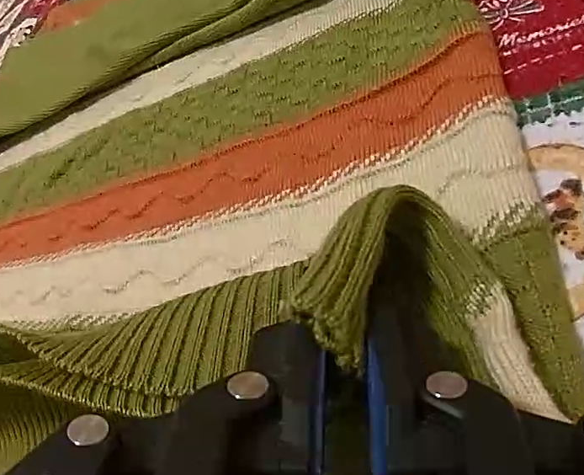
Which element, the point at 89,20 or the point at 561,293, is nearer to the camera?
the point at 561,293

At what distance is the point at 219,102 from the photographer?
0.717 feet

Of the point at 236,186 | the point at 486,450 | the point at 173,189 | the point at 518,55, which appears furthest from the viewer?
the point at 173,189

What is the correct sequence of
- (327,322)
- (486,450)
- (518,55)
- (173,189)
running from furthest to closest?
1. (173,189)
2. (518,55)
3. (327,322)
4. (486,450)

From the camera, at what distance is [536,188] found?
0.120 metres

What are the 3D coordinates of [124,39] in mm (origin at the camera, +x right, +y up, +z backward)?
(-106, 118, -290)

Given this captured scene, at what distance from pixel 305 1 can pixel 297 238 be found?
0.433ft

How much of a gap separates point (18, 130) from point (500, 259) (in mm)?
335

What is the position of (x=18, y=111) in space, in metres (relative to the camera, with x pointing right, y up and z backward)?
(-0.202, 0.083, -0.332)

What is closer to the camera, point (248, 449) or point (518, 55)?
point (248, 449)

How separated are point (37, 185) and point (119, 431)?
0.245 metres

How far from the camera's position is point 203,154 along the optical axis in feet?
0.675

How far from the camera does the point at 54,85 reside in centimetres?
32.1

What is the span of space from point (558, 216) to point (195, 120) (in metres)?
0.158

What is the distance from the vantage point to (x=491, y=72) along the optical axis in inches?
5.54

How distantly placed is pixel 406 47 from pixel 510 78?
40mm

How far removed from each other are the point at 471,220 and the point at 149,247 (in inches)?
4.82

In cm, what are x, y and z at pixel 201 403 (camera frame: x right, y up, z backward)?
(-1.5, -2.7, -8.0)

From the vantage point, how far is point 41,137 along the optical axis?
0.318 metres

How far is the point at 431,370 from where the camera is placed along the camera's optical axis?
0.282ft

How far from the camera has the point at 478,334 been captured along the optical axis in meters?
0.105

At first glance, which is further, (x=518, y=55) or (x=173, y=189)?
(x=173, y=189)

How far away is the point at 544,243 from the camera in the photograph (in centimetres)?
11.2
